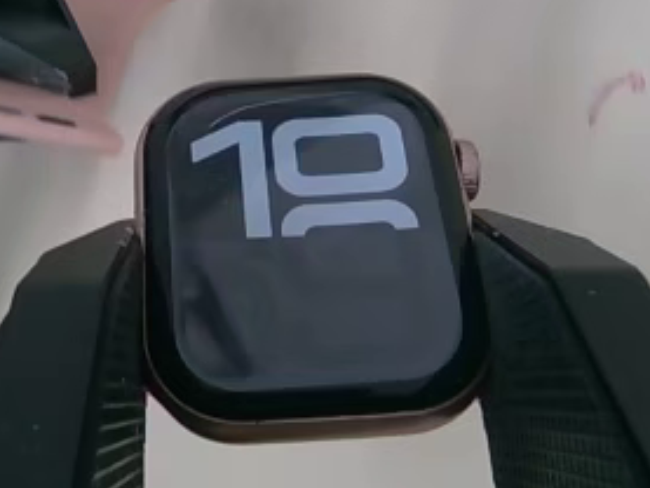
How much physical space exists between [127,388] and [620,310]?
0.135 ft

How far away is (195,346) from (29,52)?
0.06m

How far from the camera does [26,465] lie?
6.2 centimetres

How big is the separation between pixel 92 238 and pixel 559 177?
0.305 feet

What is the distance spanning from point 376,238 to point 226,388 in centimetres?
2.1

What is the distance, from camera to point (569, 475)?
0.248 ft

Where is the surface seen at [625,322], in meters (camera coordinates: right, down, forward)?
(0.023, 0.006, 0.076)

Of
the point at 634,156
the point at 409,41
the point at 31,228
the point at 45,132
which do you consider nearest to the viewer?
the point at 45,132

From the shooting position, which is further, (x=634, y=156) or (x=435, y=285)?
(x=634, y=156)

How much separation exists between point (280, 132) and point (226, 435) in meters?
0.03

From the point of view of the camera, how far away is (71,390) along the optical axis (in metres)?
0.07

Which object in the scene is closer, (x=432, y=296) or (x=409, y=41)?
(x=432, y=296)

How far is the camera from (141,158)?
0.332 ft

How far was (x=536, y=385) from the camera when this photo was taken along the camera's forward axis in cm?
8.3

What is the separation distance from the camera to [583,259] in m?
0.09

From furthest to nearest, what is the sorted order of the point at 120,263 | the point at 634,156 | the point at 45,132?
the point at 634,156 > the point at 45,132 > the point at 120,263

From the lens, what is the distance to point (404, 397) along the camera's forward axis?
0.291 ft

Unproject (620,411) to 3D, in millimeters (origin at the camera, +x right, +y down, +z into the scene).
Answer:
(20, 11, 68)

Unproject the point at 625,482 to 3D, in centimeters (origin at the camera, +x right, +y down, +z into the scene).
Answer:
(2.0, 1.6, 6.7)

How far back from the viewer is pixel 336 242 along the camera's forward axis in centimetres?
9.4

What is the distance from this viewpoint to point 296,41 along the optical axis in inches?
8.17

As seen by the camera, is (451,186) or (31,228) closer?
(451,186)
